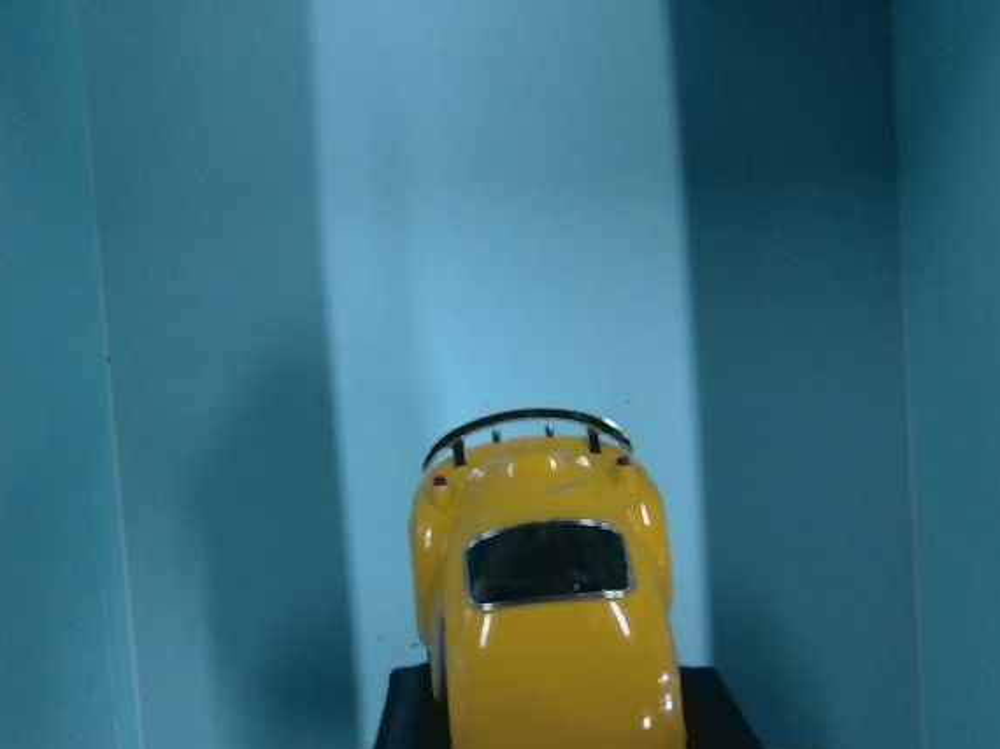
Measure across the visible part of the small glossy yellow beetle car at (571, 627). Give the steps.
Real size: about 4.4 cm
Opposite edges: (423, 641), (666, 619)
Apparent size = sqrt((666 - 423)^2 + (641 - 619)^2) = 244 px
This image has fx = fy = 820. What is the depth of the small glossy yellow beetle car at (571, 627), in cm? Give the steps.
Distance = focal length * real size / apparent size = 820 * 4.4 / 244 = 14.8 cm
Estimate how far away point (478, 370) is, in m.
0.222
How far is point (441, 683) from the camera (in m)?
0.140
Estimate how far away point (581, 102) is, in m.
0.219
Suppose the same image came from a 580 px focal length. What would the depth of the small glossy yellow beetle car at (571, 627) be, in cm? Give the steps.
Distance = focal length * real size / apparent size = 580 * 4.4 / 244 = 10.5 cm
